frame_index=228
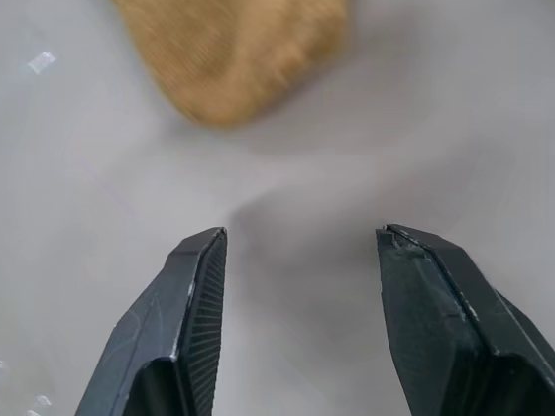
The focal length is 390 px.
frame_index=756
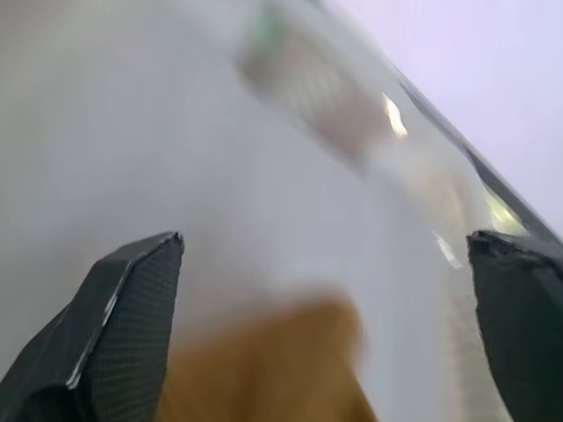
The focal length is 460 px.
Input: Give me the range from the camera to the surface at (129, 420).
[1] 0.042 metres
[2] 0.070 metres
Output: [2]
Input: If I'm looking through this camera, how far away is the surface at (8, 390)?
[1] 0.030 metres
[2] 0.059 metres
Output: [2]
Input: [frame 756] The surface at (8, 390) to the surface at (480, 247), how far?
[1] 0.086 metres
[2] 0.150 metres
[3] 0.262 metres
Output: [1]
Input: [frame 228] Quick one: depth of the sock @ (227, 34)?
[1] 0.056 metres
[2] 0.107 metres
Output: [2]
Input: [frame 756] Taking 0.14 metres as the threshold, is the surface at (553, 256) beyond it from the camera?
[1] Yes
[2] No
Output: [2]
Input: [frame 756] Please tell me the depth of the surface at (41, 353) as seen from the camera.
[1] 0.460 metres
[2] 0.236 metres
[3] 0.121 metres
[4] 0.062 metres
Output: [4]
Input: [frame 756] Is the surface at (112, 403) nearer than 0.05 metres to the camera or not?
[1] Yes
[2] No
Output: [2]
